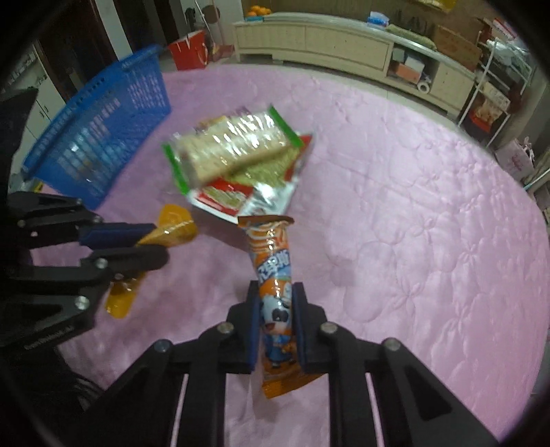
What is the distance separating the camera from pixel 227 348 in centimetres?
7.0

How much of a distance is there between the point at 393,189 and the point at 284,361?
193mm

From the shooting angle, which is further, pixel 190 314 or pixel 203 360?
pixel 190 314

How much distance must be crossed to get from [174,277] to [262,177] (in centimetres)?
12.5

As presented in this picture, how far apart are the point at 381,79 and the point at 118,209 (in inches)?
60.62

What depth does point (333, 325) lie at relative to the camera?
3.06 inches

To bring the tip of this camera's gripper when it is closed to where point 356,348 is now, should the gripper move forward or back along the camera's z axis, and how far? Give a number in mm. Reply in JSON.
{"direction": "back", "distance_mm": 65}

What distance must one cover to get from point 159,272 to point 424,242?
256 millimetres

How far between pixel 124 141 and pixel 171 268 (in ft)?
0.65

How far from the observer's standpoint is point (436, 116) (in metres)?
0.90

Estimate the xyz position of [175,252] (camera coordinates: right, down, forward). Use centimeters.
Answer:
(-9.5, 1.7, 18.2)

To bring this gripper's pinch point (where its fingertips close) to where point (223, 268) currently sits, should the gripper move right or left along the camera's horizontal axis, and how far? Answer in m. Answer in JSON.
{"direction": "left", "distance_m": 0.046}

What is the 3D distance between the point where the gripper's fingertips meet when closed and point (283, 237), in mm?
35

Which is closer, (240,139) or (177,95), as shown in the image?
(240,139)

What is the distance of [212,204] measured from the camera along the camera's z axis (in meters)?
0.18

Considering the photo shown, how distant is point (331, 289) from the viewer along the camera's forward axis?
16.1 cm

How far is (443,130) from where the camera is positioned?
236mm

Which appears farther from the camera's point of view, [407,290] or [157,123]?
[157,123]

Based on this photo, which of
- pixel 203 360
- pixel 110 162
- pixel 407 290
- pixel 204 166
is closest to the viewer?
pixel 203 360

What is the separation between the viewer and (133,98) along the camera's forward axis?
188 mm

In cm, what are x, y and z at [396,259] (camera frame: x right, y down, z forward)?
(10.7, 2.3, 16.6)

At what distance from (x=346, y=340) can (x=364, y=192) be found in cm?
16.3

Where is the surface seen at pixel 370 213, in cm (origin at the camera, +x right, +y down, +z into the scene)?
(9.0, -1.9, 18.5)

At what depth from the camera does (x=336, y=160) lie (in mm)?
214

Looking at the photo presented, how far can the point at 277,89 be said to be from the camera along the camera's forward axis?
28.4 centimetres

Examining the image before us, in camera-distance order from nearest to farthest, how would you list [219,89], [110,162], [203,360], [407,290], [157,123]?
[203,360] < [407,290] < [110,162] < [157,123] < [219,89]

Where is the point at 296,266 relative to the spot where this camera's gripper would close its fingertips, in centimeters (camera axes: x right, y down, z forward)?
(1.5, -1.0, 4.1)
